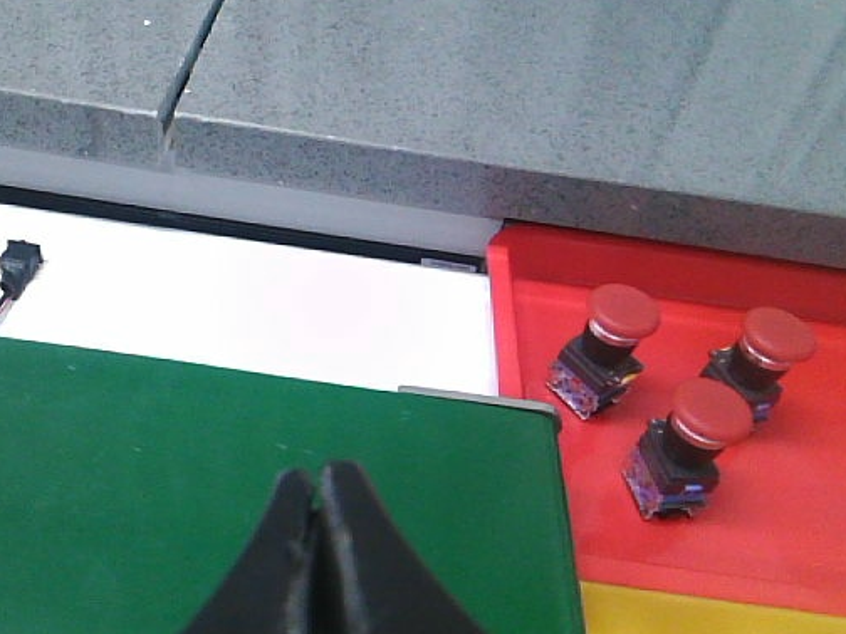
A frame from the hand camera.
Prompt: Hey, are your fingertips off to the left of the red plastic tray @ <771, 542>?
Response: Yes

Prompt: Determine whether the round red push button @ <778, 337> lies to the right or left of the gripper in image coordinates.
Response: Right

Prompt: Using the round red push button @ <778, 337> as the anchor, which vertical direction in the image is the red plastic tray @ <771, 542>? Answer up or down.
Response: Down

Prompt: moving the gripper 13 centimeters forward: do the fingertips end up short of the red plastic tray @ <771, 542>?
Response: Yes

